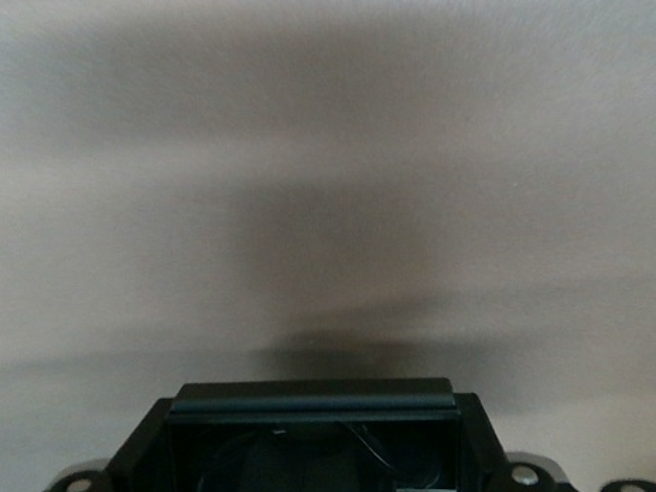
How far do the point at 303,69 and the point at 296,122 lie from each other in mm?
13

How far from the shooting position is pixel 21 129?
0.479 feet

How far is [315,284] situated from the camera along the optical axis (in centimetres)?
15.6

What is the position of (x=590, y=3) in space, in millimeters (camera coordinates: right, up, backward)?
(62, 57, -122)

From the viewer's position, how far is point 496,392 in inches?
6.48

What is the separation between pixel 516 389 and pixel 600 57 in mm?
97

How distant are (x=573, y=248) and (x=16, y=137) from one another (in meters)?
0.152

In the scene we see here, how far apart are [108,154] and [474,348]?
115 mm

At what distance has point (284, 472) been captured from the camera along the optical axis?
13.6cm

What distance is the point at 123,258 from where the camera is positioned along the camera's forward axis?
15.8 cm

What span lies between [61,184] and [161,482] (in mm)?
82

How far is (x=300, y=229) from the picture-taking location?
15.0cm

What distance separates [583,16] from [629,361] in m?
0.098

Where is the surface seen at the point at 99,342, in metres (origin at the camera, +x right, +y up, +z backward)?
(-0.069, -0.029, -0.170)

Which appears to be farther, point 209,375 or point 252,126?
point 209,375

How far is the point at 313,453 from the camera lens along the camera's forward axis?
13.5 cm

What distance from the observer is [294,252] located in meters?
0.153

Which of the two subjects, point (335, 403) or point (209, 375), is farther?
point (209, 375)

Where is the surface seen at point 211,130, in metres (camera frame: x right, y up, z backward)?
(-0.030, 0.030, -0.142)

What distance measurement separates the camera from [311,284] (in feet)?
0.512
